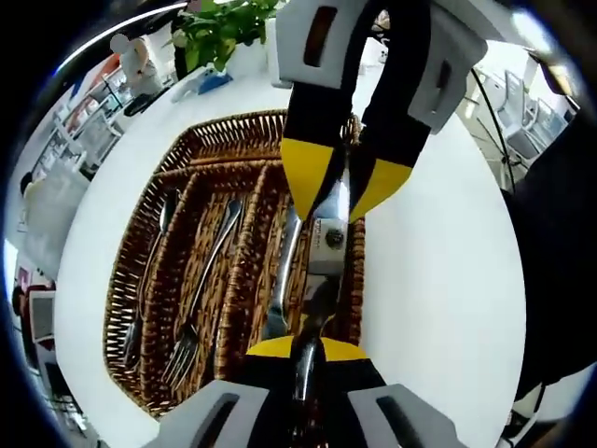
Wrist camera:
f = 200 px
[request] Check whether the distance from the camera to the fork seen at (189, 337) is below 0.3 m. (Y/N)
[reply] Y.
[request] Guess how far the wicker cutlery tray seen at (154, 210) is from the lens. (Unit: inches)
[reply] 7.6 in.
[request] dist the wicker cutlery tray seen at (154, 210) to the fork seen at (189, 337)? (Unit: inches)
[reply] 6.4 in.
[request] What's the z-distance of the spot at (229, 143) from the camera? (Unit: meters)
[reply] 0.245 m.
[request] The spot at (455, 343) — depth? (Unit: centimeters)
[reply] 13.3 cm.
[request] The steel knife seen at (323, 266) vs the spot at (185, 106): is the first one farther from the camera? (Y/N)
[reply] N.
